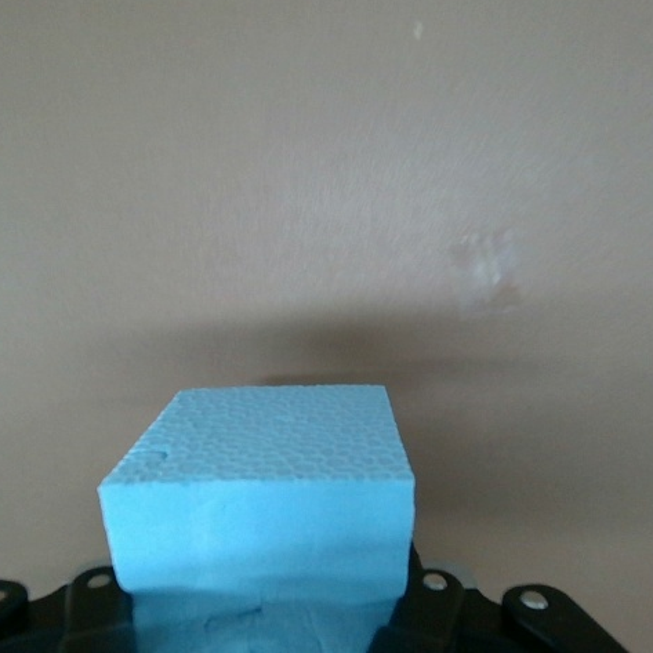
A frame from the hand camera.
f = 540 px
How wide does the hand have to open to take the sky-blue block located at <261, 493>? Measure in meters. Roughly 0.060 meters.
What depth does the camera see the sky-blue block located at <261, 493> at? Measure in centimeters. Around 10.3 centimeters.
